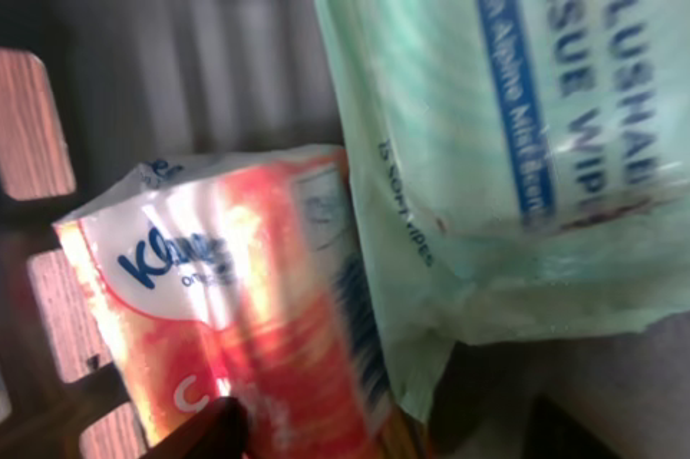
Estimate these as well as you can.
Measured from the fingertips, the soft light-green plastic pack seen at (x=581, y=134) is 0.068 m away.
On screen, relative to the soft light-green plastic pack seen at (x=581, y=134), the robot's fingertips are lower.
